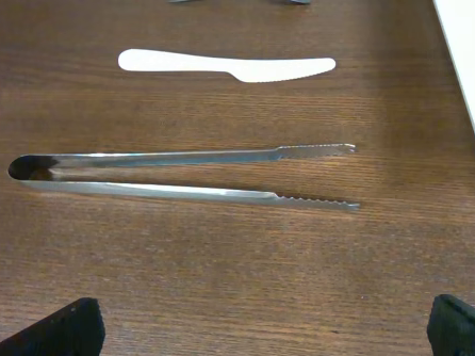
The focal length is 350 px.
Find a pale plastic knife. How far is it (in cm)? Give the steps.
Pixel: (141, 60)
Opposite edges: (118, 62), (324, 71)
Size in pixels = √((324 − 118)² + (71 − 62)²) = 206 px
Actual size ≈ 17.1 cm
Distance from the camera = focal length × actual size ÷ size in pixels = 350 × 17.1 ÷ 206 = 29.1 cm
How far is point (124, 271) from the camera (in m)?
0.21
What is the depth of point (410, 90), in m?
0.24
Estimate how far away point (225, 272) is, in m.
0.20
